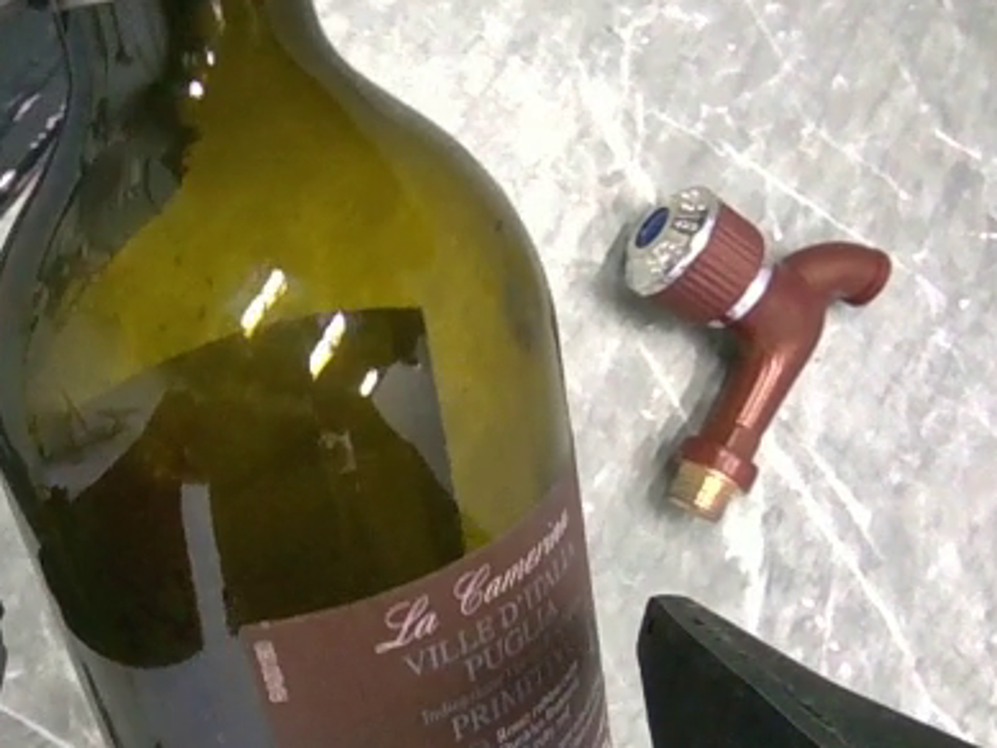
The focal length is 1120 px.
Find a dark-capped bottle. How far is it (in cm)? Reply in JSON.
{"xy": [278, 416], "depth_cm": 11.7}
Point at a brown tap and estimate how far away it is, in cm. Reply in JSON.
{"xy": [693, 254], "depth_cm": 33.8}
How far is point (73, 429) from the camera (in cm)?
12.3
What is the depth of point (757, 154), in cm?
37.8
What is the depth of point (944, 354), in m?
0.394
